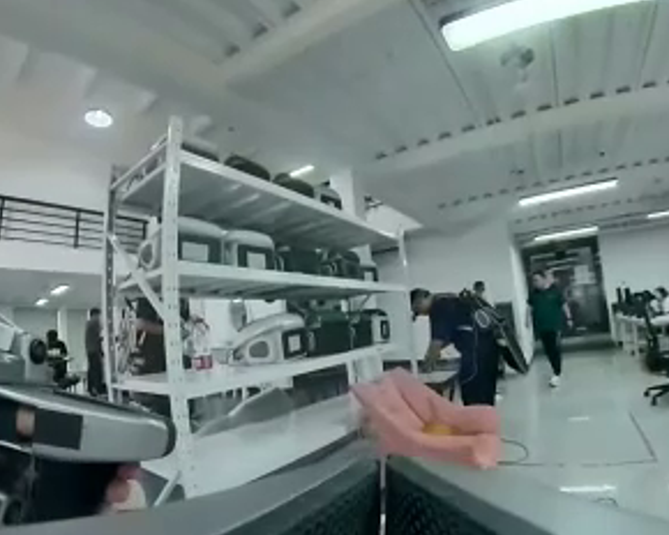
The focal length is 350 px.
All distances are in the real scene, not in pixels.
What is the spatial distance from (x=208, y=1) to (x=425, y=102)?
5.967ft

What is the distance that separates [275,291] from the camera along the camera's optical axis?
2.13m

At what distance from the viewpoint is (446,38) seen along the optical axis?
155.8 cm

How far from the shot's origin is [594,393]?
3271 millimetres

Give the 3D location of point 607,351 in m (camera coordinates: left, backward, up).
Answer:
(-4.698, -4.804, -1.435)

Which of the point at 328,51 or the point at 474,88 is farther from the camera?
the point at 474,88

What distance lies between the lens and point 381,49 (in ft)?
6.97

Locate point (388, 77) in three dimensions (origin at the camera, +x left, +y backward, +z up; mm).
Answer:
(-375, -2426, 1436)

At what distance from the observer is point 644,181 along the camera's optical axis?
3.55 meters

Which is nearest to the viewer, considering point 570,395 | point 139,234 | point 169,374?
point 169,374

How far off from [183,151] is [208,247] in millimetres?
439

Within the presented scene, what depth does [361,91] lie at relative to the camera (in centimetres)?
259.7

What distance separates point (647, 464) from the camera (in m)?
1.51

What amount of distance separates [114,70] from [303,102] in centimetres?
141.4

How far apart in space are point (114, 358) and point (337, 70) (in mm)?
2263

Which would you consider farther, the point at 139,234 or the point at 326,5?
the point at 139,234

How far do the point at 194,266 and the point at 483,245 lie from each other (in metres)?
4.65

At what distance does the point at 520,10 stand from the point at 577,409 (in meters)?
3.56

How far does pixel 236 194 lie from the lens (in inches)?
66.12

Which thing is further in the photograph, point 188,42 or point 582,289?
point 582,289

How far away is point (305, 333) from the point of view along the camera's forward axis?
191.2 cm

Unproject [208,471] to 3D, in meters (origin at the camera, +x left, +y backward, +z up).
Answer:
(0.531, -1.267, -0.817)

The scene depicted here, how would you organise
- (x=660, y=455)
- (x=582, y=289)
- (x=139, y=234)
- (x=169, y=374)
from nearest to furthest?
1. (x=169, y=374)
2. (x=660, y=455)
3. (x=582, y=289)
4. (x=139, y=234)
